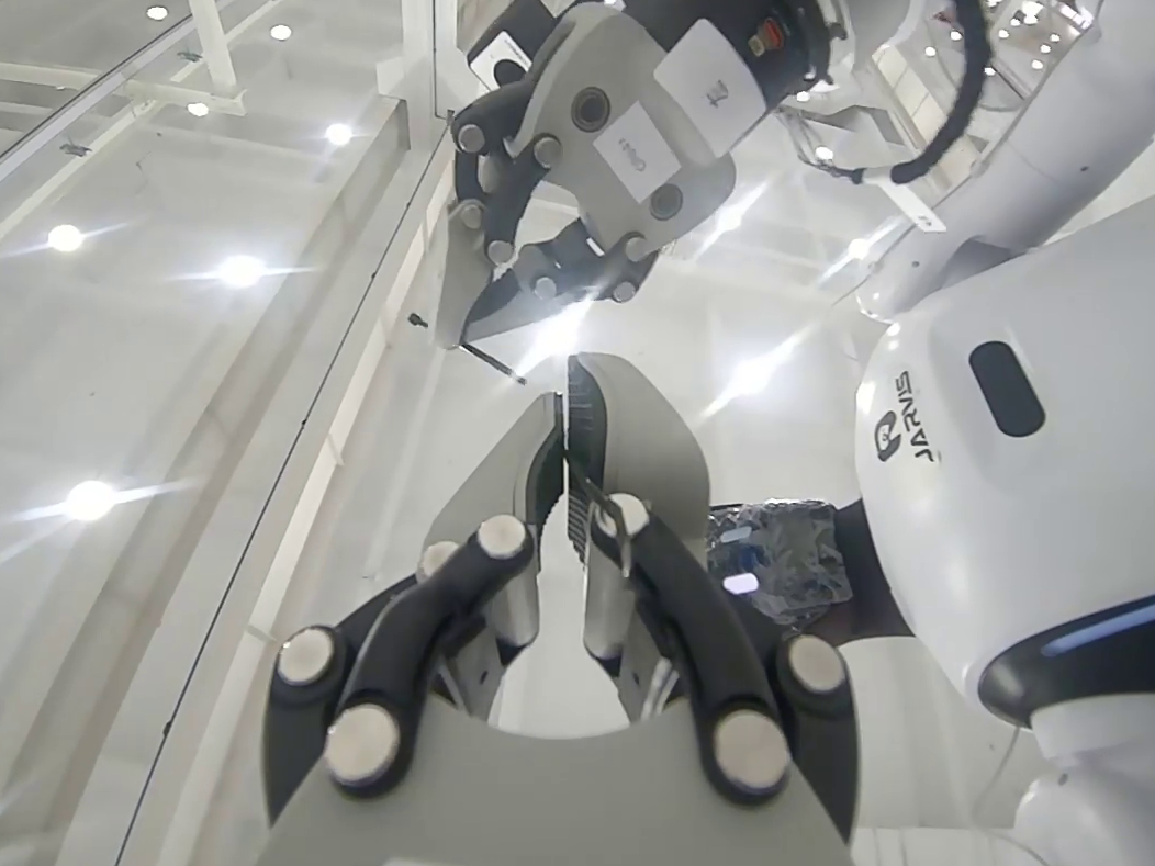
[INFO] depth at the white label @ (706,78): 15 cm
[INFO] the white label @ (706,78) max extent: 3 cm
